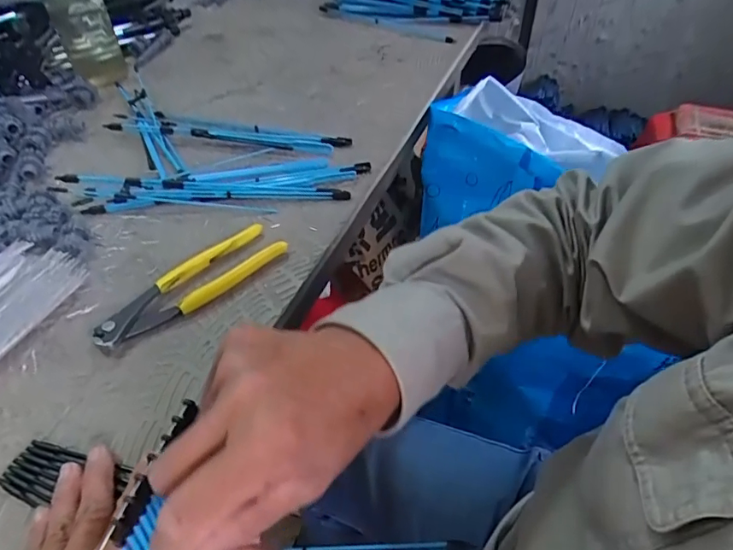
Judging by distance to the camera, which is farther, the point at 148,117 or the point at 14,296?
the point at 148,117

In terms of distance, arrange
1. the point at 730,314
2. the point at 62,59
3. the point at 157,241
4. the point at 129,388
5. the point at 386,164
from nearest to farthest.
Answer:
the point at 730,314 < the point at 129,388 < the point at 157,241 < the point at 386,164 < the point at 62,59

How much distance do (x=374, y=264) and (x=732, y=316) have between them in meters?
0.567

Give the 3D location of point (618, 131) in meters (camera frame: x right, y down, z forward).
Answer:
(0.774, -0.440, 1.540)

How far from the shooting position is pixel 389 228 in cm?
79.0

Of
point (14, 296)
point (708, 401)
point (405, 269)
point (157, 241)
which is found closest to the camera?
point (708, 401)

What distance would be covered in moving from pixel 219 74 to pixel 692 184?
589mm

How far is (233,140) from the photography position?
0.562 metres

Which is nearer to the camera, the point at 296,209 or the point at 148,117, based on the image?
the point at 296,209

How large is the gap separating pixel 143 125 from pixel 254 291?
0.296 meters

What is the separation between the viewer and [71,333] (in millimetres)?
390

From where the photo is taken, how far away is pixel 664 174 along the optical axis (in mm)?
272

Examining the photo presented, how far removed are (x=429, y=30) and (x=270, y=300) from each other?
1.689ft

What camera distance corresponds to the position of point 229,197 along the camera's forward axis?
19.22 inches

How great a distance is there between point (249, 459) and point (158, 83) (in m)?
0.618

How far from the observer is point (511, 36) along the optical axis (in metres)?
1.406

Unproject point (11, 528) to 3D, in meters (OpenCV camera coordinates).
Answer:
(-0.204, 0.146, 0.288)

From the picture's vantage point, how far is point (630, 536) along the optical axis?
0.748 ft

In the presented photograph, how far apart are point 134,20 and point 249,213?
477 mm

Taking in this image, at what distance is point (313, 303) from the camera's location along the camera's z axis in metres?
0.703

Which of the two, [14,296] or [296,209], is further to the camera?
[296,209]

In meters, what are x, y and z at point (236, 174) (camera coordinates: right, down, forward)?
(-0.130, -0.100, 0.501)

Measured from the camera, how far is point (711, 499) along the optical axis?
0.188m
